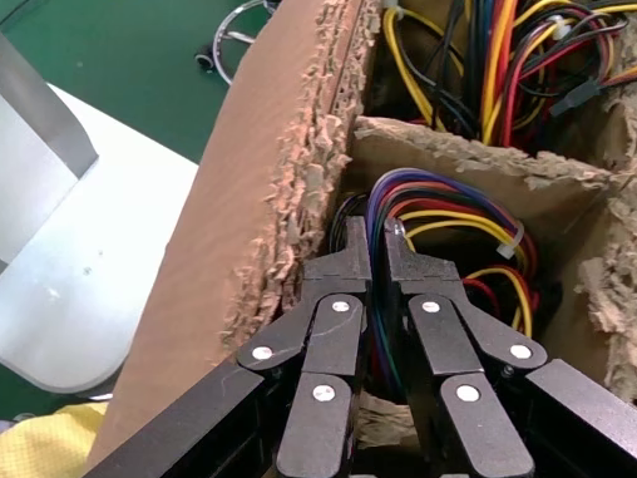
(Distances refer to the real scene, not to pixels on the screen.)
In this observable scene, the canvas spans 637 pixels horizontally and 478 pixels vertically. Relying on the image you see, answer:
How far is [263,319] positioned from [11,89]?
720mm

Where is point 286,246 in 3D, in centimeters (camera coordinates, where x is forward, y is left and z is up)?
(13.5, 0.8, -0.2)

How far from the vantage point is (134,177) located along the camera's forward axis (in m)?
0.896

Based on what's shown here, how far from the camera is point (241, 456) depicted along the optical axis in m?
0.091

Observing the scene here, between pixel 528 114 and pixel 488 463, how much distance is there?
14.8 cm

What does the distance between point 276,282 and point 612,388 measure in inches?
3.73

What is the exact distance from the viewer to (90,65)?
1.256 metres

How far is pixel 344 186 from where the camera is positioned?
0.191 m

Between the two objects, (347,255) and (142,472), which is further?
(347,255)

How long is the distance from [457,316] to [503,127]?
89 mm

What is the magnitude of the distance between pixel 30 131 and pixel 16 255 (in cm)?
19.3

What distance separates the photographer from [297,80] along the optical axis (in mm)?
158

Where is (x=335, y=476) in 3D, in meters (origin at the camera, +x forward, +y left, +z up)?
(0.074, -0.002, -0.032)

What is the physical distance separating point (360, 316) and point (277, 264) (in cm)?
3.0

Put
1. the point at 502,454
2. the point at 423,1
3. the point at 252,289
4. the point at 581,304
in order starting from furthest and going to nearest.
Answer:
1. the point at 423,1
2. the point at 581,304
3. the point at 252,289
4. the point at 502,454

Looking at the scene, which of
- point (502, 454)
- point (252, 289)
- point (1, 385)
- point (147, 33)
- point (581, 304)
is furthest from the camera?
point (147, 33)

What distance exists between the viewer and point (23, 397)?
103.4 centimetres

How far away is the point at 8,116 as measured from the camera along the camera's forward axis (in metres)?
0.709

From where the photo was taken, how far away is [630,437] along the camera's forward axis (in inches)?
3.06

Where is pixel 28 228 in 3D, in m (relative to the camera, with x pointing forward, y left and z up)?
(0.816, 0.427, 0.015)

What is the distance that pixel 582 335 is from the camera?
0.162m

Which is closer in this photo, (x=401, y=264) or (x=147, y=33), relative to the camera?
(x=401, y=264)

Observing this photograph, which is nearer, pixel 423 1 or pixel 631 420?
pixel 631 420
